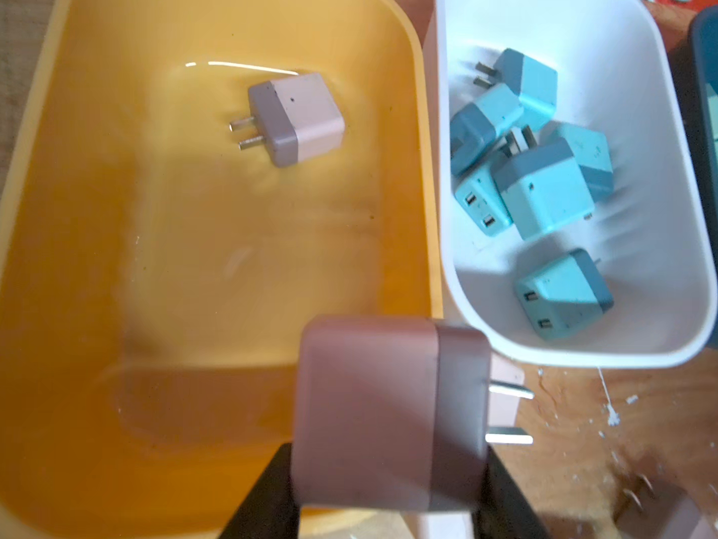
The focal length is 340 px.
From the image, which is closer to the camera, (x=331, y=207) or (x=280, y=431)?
(x=280, y=431)

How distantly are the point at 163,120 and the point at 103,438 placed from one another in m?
0.161

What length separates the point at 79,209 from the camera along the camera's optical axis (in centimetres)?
15.8

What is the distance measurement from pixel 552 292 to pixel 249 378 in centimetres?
18.0

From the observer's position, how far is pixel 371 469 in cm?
7.8

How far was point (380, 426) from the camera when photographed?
0.079 meters

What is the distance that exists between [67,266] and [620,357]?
0.250 meters

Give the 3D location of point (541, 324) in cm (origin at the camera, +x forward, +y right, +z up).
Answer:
(20.9, 11.8, -3.3)

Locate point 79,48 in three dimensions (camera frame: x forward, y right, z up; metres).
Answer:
(0.157, -0.122, 0.091)

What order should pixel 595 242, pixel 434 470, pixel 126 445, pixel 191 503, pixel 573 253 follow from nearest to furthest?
pixel 434 470
pixel 191 503
pixel 126 445
pixel 573 253
pixel 595 242

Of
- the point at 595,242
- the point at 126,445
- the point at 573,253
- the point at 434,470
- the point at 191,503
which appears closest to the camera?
the point at 434,470

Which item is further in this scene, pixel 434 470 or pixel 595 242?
pixel 595 242

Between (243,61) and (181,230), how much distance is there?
10.9 centimetres

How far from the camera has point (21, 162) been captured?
133mm

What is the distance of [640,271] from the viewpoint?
20.7cm

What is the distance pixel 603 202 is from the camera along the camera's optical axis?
23.8 centimetres

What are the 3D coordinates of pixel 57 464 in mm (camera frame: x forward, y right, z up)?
(132, -110, -67)

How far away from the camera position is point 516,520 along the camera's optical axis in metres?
0.066

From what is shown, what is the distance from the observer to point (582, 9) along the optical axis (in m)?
0.234

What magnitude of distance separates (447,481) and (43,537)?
12.5cm

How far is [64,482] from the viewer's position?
130 mm

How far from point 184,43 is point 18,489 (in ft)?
0.691

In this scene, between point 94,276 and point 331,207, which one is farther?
point 331,207
